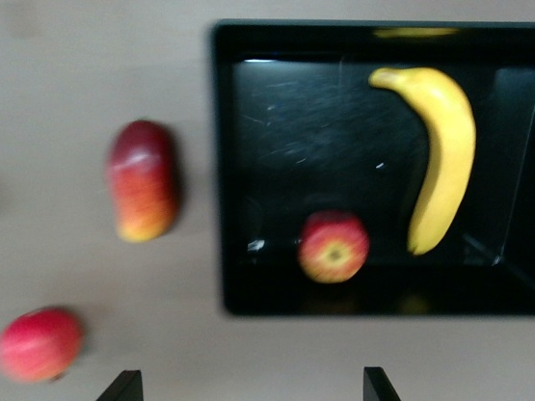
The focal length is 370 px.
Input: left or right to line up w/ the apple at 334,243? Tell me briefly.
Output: Measured against the claw, the apple at 334,243 lies right.
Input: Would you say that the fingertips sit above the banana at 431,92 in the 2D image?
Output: No.
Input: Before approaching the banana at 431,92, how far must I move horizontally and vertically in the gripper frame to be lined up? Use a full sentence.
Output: The gripper should go 147 mm to the right and 176 mm up.
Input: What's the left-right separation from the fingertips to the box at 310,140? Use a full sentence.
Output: The left/right displacement of the box at 310,140 relative to the tool tip is 43 mm to the right.
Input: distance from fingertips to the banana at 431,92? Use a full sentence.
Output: The Euclidean distance from the gripper fingertips to the banana at 431,92 is 295 mm.
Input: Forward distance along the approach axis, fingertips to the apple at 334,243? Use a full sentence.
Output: Along the tool axis, the apple at 334,243 sits beyond the tool tip by 196 mm.
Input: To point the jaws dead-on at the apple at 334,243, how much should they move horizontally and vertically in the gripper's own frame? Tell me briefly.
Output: Move 63 mm to the right and 38 mm up.
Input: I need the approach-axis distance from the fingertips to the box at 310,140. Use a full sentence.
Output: The forward distance from the fingertips along the gripper's pointing direction to the box at 310,140 is 230 mm.
